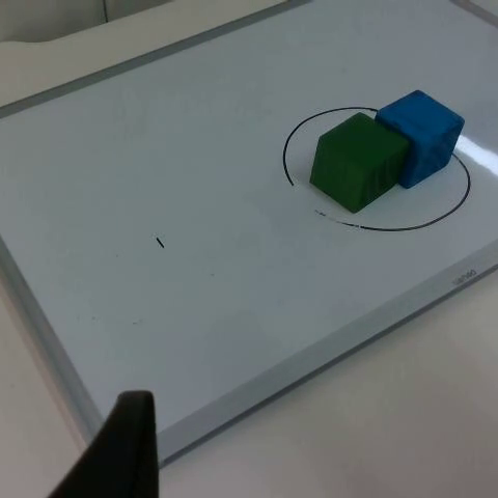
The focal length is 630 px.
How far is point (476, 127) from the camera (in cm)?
57.6
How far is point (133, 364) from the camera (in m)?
0.437
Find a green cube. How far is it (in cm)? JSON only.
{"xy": [360, 155], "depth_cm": 48.5}
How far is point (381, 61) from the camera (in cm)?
64.7
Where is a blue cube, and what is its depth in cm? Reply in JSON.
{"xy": [432, 127], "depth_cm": 50.0}
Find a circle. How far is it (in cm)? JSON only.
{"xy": [434, 199], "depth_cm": 52.0}
